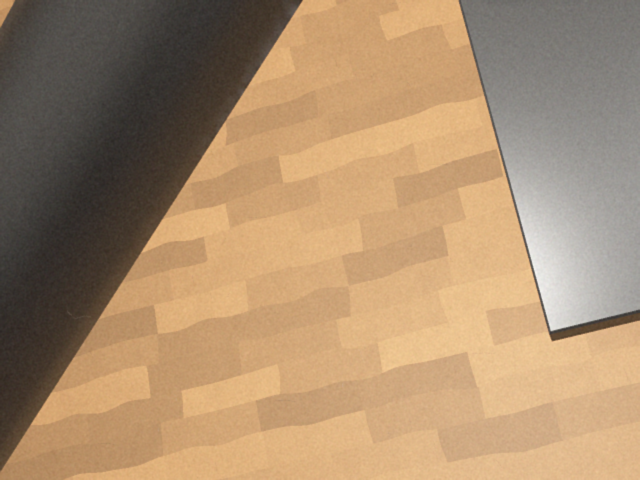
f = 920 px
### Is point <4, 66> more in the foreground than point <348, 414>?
Yes

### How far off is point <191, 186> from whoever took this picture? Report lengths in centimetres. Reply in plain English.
The distance from the camera to point <191, 186> comes out to 162.0 cm.

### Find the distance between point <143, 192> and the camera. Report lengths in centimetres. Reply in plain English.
Looking through the camera, point <143, 192> is about 17.2 cm away.

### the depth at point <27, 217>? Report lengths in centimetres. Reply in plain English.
The camera is separated from point <27, 217> by 16.6 cm.

